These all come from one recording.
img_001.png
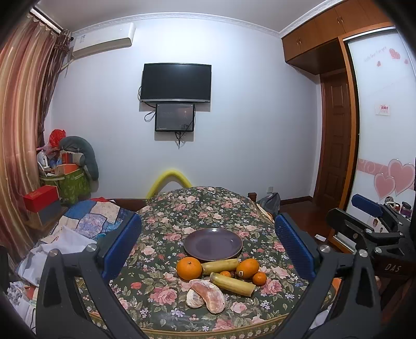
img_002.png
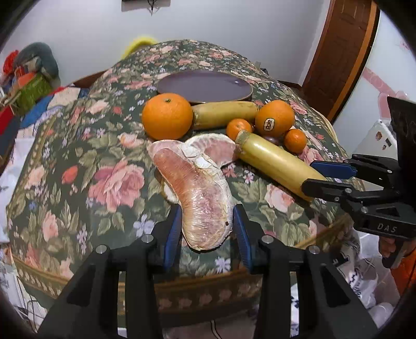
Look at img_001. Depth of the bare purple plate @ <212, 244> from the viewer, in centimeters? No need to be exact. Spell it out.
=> Forty-nine centimetres
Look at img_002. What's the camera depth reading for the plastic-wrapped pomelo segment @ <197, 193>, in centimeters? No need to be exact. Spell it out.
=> Twelve centimetres
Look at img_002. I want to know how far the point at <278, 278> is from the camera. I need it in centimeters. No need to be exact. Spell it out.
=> Five centimetres
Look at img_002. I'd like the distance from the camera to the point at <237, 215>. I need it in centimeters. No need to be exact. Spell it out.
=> Ten centimetres
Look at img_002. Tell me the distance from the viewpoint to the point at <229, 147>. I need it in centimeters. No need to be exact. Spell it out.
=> Seventeen centimetres
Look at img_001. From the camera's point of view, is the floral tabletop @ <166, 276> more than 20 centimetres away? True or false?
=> True
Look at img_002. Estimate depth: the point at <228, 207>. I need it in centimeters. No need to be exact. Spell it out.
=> Twelve centimetres
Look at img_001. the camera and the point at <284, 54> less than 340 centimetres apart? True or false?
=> True
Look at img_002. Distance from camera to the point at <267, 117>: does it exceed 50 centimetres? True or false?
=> False
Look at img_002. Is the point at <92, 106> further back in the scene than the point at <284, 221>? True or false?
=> True
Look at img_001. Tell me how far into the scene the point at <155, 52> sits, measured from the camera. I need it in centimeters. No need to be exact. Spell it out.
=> One hundred thirty-seven centimetres
